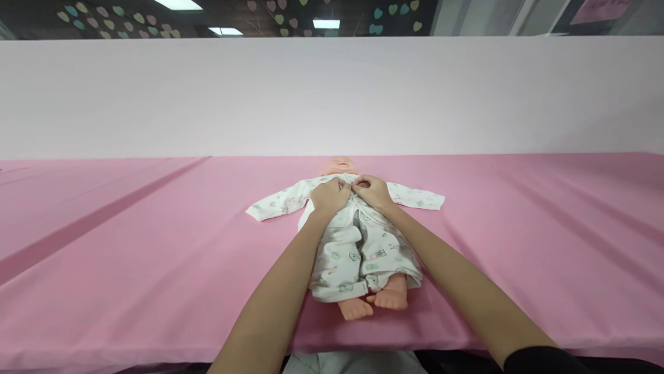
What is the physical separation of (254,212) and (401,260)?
1.110 ft

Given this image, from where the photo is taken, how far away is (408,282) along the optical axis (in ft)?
0.886

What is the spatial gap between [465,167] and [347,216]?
0.598 m

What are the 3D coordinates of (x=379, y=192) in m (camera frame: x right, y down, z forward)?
(0.092, 0.014, 0.361)

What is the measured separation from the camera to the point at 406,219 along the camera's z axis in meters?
0.320

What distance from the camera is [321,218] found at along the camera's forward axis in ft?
1.010

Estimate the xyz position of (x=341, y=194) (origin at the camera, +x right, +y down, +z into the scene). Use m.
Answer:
(0.019, 0.018, 0.356)

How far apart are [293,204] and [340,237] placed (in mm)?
204

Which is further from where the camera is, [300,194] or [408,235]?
[300,194]

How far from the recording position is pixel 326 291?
231 millimetres

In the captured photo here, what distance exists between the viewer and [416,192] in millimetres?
490

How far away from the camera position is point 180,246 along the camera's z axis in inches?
13.41

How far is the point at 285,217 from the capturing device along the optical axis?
18.05 inches

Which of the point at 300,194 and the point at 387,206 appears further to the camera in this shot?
the point at 300,194

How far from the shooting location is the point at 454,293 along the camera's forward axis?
22.6 cm

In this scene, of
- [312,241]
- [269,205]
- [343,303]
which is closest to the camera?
[343,303]

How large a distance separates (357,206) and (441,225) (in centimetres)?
21.3

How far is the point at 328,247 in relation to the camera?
28.3 centimetres

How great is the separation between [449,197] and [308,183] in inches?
15.30

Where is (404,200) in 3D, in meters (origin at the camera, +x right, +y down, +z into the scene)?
(0.189, 0.046, 0.476)

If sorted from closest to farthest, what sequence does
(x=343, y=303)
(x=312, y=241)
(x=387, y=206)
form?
(x=343, y=303) → (x=312, y=241) → (x=387, y=206)

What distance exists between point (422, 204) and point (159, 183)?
814mm
